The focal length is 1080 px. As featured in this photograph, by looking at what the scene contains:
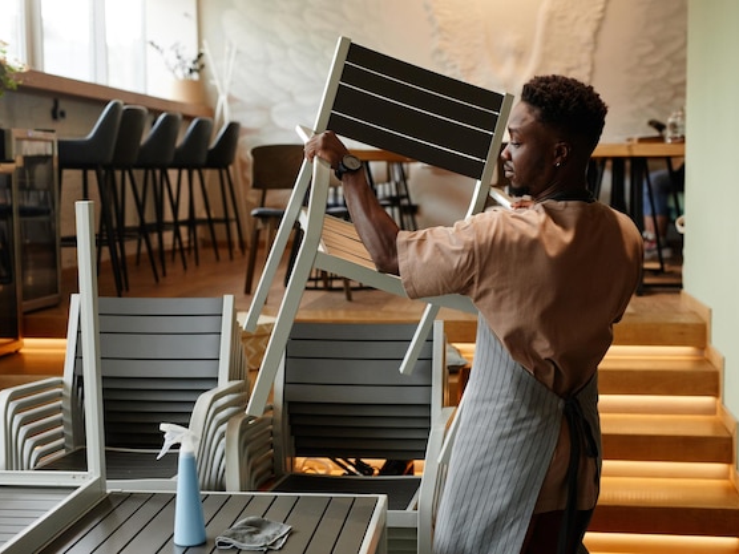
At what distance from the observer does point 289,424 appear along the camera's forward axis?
3173 millimetres

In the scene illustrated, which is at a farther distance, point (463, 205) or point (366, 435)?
point (463, 205)

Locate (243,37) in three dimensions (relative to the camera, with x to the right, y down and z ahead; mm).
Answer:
(-1060, -2019, 9098)

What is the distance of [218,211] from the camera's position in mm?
9370

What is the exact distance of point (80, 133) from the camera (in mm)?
7360

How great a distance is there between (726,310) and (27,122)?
4238mm

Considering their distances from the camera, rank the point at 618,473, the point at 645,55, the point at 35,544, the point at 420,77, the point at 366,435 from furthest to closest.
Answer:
the point at 645,55 > the point at 618,473 > the point at 366,435 > the point at 420,77 > the point at 35,544

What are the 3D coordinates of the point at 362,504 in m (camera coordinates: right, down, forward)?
(-0.01, 0.43, 2.03)

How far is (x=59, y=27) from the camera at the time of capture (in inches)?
287

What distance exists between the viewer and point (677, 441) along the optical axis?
4145 mm

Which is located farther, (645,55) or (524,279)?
(645,55)

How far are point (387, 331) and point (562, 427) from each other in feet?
4.33

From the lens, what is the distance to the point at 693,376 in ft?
14.4

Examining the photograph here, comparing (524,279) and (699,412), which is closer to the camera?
(524,279)

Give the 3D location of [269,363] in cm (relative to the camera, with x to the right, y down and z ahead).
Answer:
(-22, 19, 239)

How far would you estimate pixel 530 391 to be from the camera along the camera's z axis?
71.7 inches

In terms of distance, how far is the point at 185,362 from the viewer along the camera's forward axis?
3225 mm

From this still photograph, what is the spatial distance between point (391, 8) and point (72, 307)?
619 cm

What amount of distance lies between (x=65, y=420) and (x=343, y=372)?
0.85 meters

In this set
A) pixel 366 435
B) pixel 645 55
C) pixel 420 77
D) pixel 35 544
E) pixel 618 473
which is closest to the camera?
pixel 35 544

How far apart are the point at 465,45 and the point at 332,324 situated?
603 centimetres

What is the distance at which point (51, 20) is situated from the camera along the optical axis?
23.4 ft

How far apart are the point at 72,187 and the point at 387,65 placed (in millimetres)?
5177
